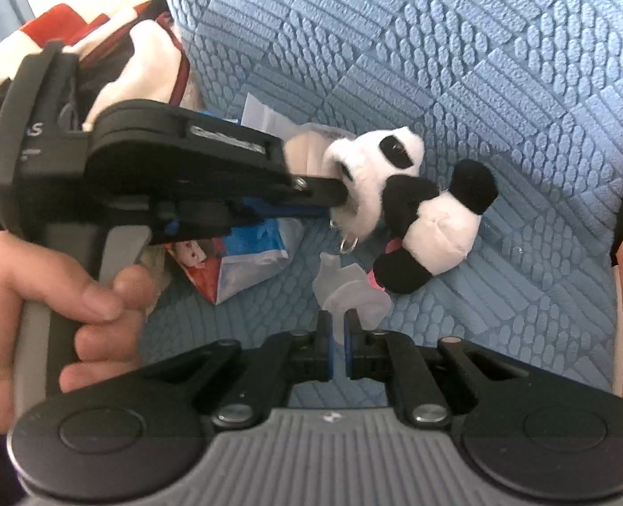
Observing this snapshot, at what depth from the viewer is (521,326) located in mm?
171

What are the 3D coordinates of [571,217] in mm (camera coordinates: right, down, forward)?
(190, -24, 185)

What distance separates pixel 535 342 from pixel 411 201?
120 millimetres

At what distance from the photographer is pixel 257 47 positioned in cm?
21.8

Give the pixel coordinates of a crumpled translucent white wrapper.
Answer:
(351, 293)

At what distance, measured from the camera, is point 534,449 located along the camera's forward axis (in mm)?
38

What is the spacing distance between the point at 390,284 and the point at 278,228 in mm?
87

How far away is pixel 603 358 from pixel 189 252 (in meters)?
0.301

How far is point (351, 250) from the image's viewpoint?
244mm

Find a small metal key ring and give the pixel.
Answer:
(349, 244)

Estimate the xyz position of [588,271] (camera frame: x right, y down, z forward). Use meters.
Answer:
(0.195, 0.017, 0.171)

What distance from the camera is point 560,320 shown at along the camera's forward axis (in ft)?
0.533

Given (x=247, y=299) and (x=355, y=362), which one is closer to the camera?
(x=355, y=362)

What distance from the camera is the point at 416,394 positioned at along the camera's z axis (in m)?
0.061

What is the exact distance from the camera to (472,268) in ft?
0.680

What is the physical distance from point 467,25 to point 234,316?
0.827 ft

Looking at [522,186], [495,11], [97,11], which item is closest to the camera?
[495,11]

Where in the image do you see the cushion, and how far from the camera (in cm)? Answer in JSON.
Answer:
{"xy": [463, 52], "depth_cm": 15.6}

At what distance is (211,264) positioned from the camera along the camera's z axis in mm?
241

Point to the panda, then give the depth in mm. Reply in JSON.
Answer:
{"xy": [418, 213], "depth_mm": 190}

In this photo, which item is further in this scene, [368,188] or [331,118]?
[331,118]
